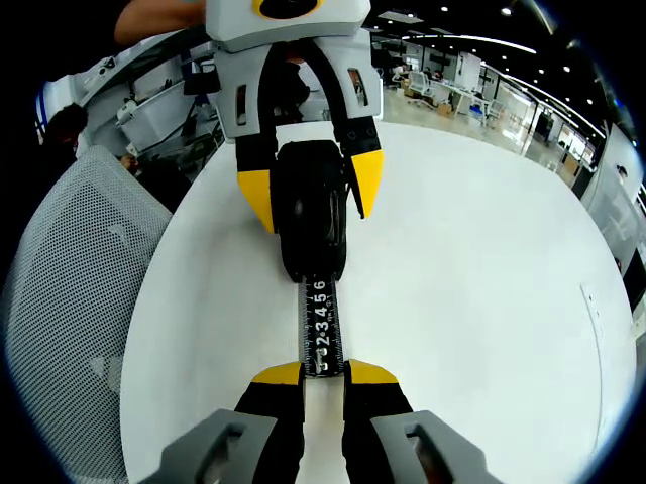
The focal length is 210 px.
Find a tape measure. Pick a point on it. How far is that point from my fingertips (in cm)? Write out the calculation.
Where the fingertips would meet: pixel (333, 353), depth ~ 12.5 cm
Tape measure: pixel (321, 330), depth ~ 12.9 cm
Ahead = object depth - fingertip depth = 12.9 - 12.5 = 0.4 cm
Right of the fingertips ~ -0.7 cm
Down from the fingertips ~ -1.5 cm
Distance = sqrt(ahead**2 + right**2 + down**2) = sqrt(0.4**2 + (-0.7)**2 + (-1.5)**2) = 1.7 cm
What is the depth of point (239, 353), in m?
0.129
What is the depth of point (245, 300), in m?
0.152
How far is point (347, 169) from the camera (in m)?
0.129
